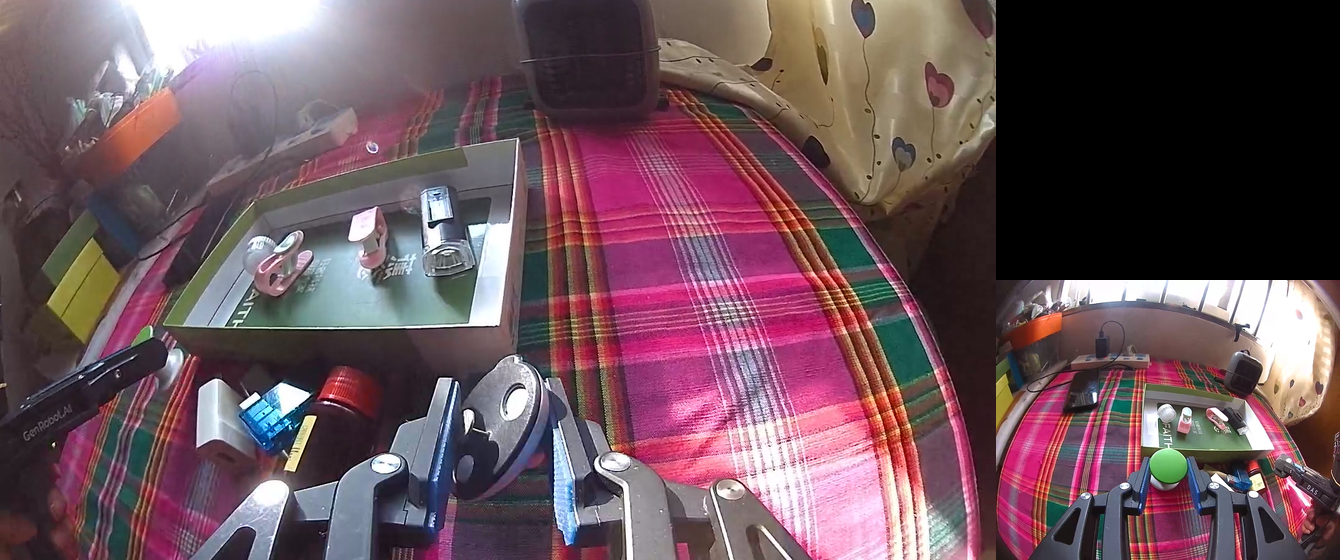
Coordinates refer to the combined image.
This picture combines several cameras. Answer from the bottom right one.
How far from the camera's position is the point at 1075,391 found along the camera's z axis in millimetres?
227

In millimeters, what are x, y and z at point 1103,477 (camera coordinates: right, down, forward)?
(-81, 65, 145)

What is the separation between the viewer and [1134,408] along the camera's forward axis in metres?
0.24

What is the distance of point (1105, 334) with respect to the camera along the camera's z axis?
0.35 meters

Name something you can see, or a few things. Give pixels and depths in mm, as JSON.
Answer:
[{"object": "box", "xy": [1208, 453], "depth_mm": 162}, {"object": "green knob", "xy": [1168, 466], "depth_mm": 108}]

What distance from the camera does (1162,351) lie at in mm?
442

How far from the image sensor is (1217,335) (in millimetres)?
402

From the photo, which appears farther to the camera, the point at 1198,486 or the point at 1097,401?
the point at 1097,401

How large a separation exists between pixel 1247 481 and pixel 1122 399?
0.26 meters

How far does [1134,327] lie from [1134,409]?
0.34m

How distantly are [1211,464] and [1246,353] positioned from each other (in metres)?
0.41

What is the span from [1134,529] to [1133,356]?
0.42 m

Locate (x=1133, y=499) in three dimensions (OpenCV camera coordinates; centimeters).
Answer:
(-2.1, 4.5, 7.2)

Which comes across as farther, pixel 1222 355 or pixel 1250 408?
pixel 1222 355

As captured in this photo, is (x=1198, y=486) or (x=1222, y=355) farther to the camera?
(x=1222, y=355)

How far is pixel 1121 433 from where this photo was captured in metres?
0.20

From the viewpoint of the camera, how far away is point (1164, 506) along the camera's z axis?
0.450ft

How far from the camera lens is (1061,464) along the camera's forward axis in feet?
0.45
